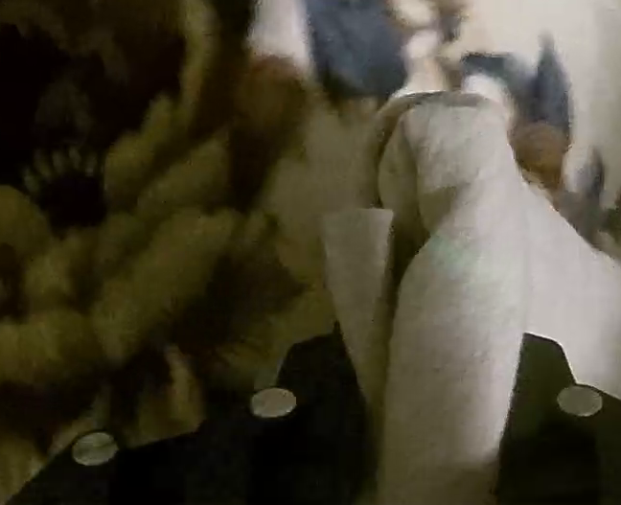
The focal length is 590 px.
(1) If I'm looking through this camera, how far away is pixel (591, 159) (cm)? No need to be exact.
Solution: Somewhere near 26 cm.
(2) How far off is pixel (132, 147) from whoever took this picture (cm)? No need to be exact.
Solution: Somewhere near 14 cm.
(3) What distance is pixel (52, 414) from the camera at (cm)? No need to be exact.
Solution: 14 cm, roughly.
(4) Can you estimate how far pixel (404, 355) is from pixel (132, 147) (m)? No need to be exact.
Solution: I'd say 0.09 m.
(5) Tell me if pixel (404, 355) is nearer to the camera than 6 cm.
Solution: no
